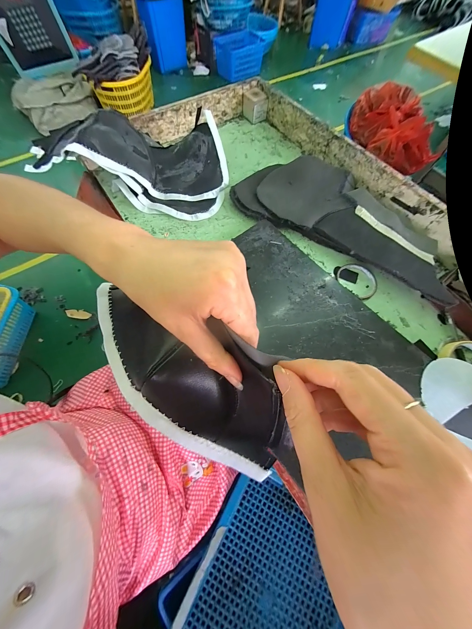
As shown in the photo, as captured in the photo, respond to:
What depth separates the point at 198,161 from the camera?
19.93 inches

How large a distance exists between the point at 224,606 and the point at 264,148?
1074mm

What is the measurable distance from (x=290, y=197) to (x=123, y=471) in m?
0.603

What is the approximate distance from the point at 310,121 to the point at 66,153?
56.7 centimetres

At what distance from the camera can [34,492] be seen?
186mm

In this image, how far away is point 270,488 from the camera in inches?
20.65

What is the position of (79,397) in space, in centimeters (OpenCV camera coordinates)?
(-28.7, 15.3, 39.3)

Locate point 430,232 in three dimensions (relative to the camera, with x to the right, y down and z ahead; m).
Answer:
(0.411, -0.173, 0.453)

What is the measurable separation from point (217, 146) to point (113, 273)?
1.675 feet

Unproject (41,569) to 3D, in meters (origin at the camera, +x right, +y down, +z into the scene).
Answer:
(-0.139, 0.183, 0.154)

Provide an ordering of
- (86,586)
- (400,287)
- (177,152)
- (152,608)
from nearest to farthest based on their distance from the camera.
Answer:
(86,586) → (400,287) → (177,152) → (152,608)

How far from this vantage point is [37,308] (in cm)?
114.2

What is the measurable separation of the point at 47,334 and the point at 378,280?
4.704 ft

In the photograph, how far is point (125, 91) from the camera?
5.121 feet

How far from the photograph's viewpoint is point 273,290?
40.3 centimetres

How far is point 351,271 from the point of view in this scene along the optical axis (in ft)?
1.486

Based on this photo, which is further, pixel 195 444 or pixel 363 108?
pixel 363 108

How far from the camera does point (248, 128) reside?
0.624 m

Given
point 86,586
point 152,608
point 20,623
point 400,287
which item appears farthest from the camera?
point 152,608

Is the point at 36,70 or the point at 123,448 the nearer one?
the point at 123,448

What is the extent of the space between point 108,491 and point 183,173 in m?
0.615

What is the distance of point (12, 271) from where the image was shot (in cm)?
119.6

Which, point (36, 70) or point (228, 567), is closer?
point (228, 567)
